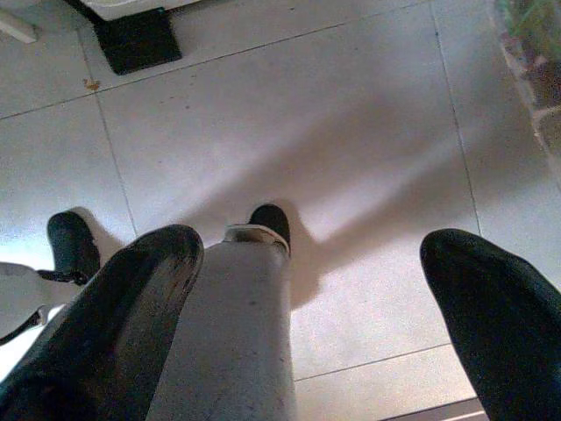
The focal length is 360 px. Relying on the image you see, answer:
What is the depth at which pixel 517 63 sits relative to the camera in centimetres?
57.2

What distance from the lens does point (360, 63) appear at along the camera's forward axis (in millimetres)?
576

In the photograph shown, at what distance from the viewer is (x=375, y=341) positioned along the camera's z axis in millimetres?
635

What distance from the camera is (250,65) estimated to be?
576mm

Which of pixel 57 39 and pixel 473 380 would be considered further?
pixel 57 39

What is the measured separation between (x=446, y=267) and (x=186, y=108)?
563 millimetres

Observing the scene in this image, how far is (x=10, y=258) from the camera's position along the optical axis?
617mm

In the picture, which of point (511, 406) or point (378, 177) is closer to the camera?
point (511, 406)

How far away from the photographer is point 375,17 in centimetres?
56.7

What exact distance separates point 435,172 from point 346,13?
296 millimetres

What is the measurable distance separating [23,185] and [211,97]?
355mm

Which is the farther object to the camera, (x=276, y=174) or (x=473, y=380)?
(x=276, y=174)

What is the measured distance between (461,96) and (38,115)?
2.294 ft

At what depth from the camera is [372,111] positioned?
58.5 centimetres

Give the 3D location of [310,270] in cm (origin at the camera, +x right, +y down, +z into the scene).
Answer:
(5.1, 11.2, 62.1)

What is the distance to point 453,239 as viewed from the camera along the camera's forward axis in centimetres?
9.0

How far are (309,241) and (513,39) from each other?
0.461 metres

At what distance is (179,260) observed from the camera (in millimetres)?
85

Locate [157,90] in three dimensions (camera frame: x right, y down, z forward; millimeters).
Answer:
(-203, -190, 581)

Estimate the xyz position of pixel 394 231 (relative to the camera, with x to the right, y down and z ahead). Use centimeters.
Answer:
(19.4, 4.2, 60.9)

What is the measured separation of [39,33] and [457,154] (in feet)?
2.322
